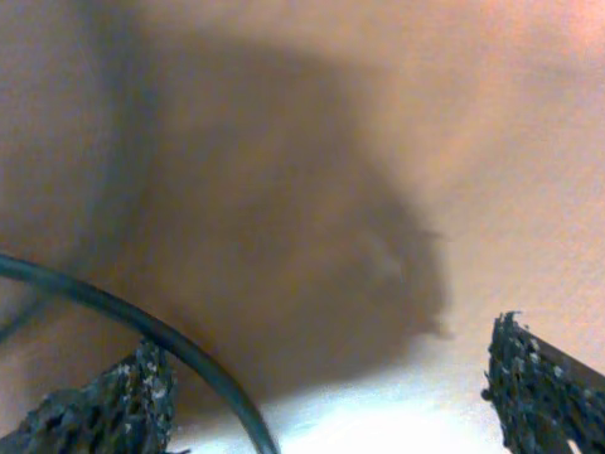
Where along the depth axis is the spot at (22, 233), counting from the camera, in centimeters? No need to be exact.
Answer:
~9 centimetres
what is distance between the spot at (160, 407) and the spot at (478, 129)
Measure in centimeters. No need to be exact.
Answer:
~11 centimetres
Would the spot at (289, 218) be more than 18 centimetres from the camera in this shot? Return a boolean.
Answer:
false
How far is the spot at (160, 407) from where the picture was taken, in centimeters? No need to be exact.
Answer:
~9 centimetres
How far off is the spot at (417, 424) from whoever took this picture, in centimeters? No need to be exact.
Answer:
~11 centimetres
